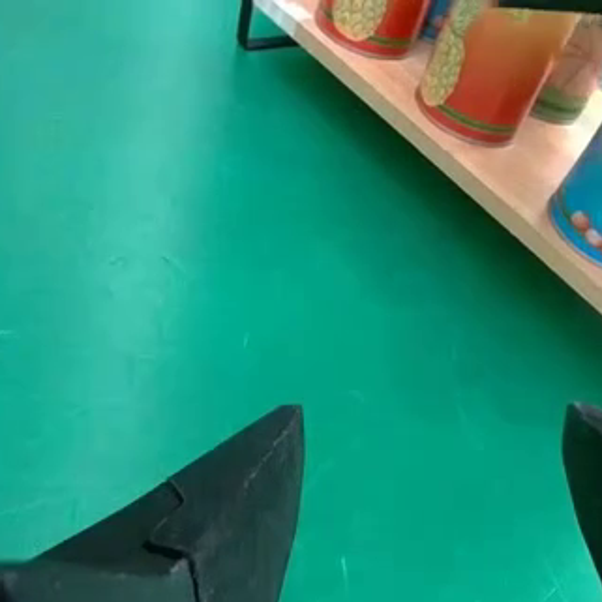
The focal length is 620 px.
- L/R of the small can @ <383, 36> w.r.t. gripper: left
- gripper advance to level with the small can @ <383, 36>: 31 centimeters
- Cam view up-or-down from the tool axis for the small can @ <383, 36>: up
